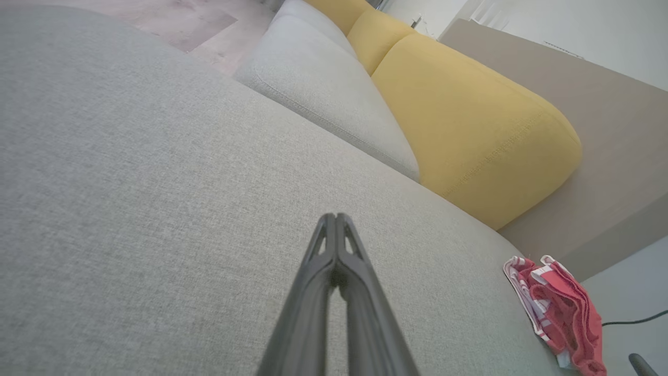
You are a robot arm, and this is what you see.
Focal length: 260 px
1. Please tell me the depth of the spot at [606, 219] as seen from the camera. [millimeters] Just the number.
630
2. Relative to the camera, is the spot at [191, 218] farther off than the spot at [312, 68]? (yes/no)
no
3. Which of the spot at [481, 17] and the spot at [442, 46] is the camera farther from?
spot at [481, 17]
